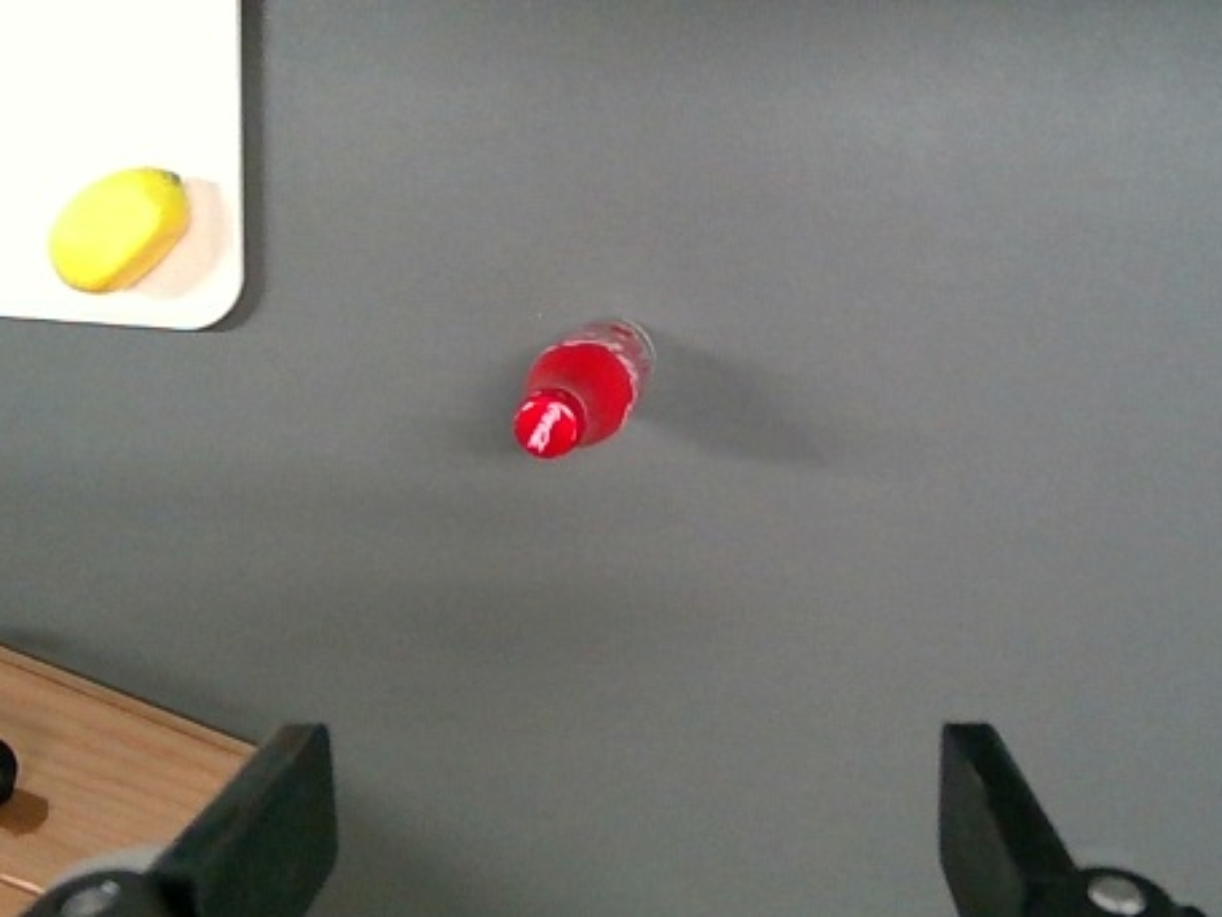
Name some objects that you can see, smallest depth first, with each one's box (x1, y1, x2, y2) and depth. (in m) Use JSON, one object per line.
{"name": "red bottle", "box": [515, 319, 654, 458], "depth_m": 0.460}
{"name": "yellow mango", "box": [48, 166, 190, 292], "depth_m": 0.558}

